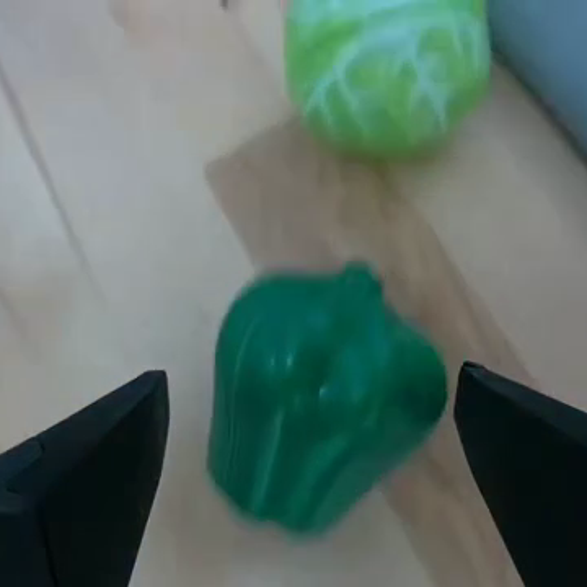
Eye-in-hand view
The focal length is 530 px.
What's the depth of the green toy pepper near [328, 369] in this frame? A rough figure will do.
10cm
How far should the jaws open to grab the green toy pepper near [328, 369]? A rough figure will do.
5cm
